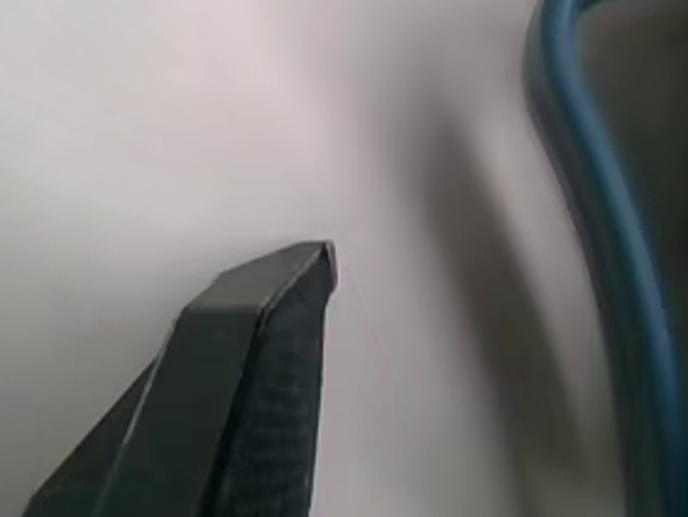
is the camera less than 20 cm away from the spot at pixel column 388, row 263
yes
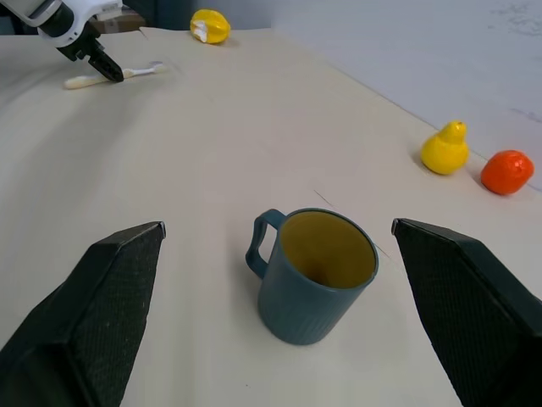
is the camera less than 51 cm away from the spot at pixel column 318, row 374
yes
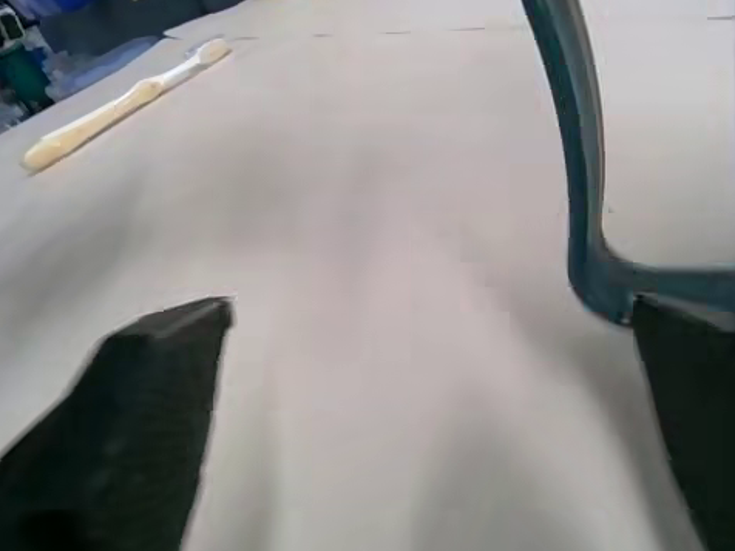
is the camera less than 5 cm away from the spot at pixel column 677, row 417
no
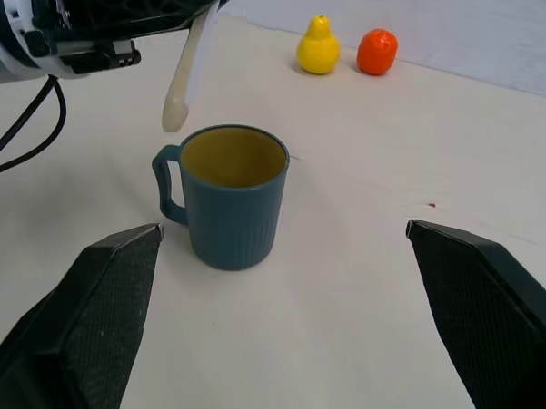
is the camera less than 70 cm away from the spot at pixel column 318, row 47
yes
